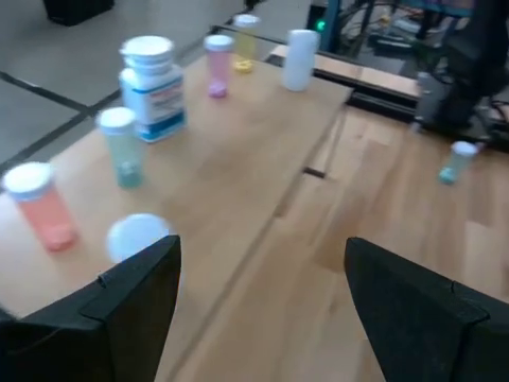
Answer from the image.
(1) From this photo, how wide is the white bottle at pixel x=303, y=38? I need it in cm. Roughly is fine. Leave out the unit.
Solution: 3
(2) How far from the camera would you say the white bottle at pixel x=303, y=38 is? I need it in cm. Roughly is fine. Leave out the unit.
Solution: 36
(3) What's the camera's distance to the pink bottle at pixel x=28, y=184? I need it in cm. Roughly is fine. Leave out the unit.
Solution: 20
